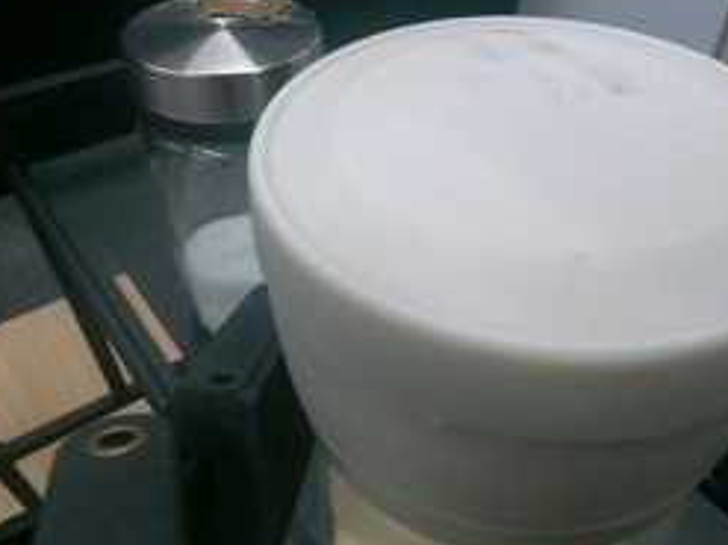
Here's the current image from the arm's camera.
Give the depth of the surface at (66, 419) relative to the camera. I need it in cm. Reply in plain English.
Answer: The distance from the camera to the surface at (66, 419) is 41.4 cm.
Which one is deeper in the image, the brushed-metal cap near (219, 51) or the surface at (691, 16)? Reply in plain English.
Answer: Of the surface at (691, 16) and the brushed-metal cap near (219, 51), the one farther from the camera is the surface at (691, 16).
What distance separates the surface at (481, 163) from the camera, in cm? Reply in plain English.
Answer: The estimated depth of the surface at (481, 163) from the camera is 6.4 cm.
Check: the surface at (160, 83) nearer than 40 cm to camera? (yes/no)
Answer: yes
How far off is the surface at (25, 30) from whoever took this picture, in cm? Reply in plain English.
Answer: From where the picture was taken, the surface at (25, 30) is about 143.7 cm away.
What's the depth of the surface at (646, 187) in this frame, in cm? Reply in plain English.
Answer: The surface at (646, 187) sits 6.1 cm from the camera.
